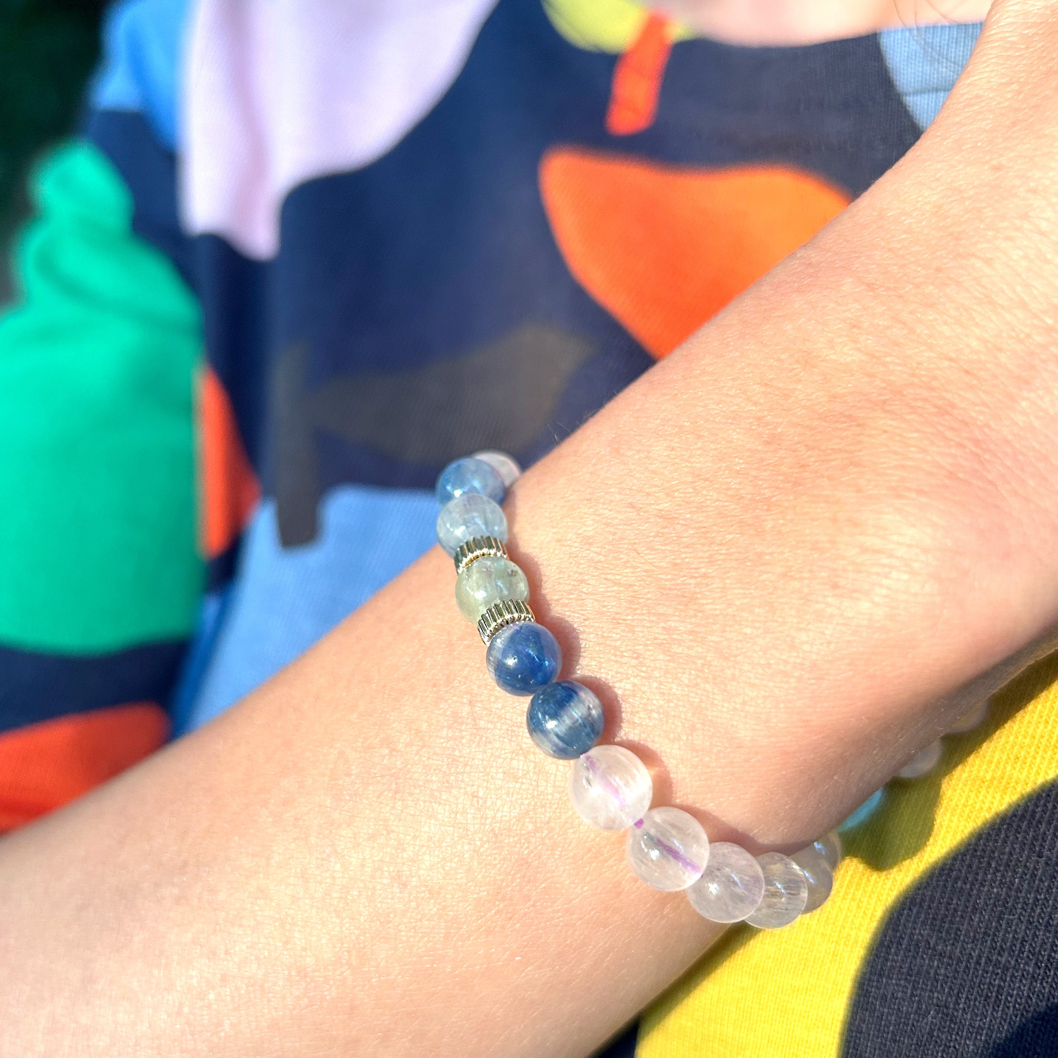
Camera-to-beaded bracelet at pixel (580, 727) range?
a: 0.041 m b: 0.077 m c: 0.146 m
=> c
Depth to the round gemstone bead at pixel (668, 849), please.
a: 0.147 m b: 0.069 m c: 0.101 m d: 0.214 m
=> a
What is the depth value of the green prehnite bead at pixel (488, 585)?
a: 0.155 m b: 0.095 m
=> a
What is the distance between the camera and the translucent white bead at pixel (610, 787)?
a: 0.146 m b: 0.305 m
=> a
